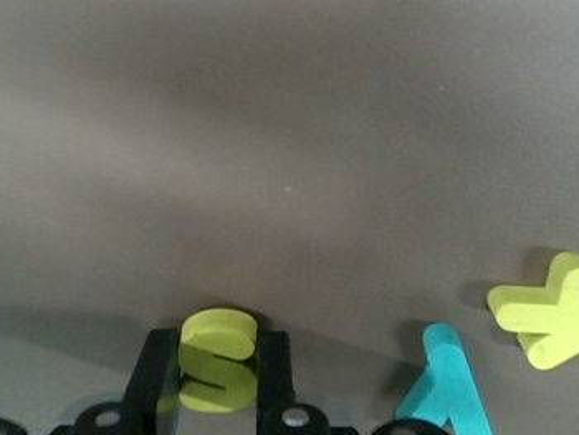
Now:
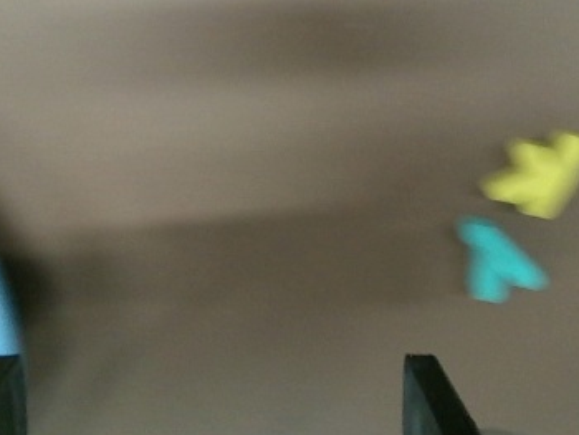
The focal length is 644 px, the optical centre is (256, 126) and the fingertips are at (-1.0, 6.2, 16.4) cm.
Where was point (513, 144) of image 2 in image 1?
[562, 261]
